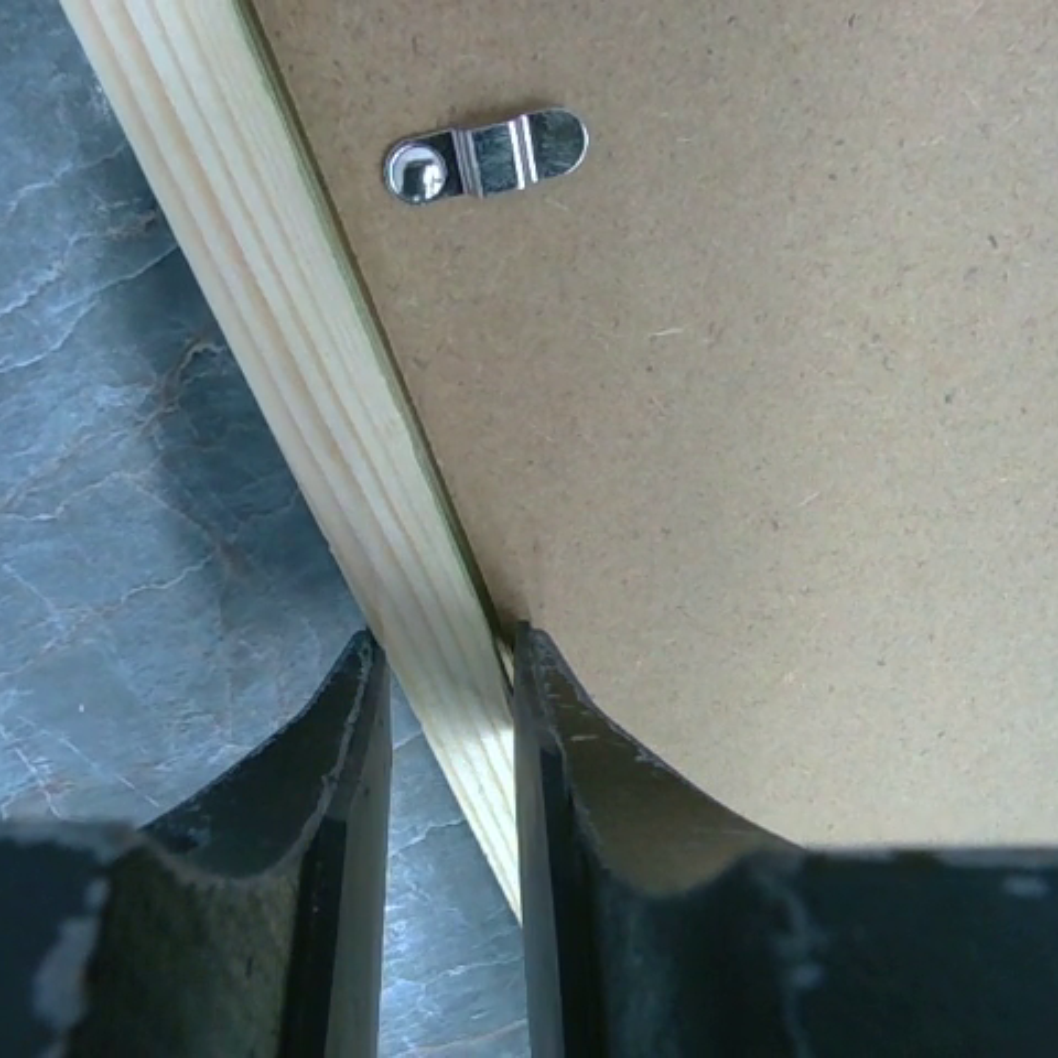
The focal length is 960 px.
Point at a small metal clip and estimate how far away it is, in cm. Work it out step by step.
Location: (490, 159)
Edge pixels: (384, 179), (587, 138)
Size in pixels = √((587 − 384)² + (179 − 138)²) = 207 px
Real size ≈ 2.6 cm
Depth = focal length × real size ÷ size in pixels = 960 × 2.6 ÷ 207 = 12.1 cm
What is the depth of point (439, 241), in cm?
12.6
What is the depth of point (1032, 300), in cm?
14.7
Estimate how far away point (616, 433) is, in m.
0.146
